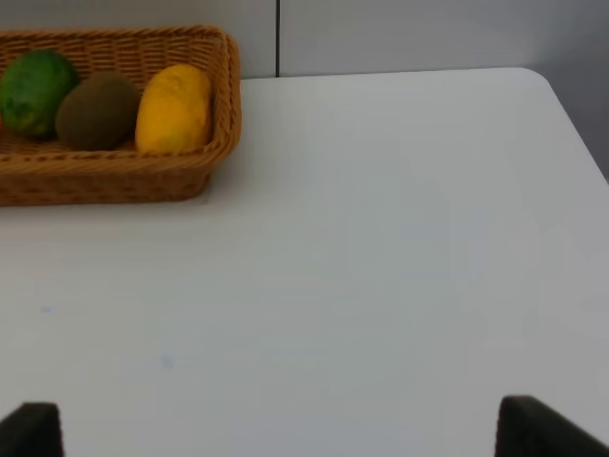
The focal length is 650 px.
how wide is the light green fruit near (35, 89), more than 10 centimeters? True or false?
false
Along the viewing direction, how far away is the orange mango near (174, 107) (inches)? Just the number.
20.3
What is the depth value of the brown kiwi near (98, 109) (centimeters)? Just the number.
53.3
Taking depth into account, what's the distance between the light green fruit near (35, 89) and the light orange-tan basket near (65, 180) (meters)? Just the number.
0.101
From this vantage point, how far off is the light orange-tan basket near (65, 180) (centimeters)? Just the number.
49.8
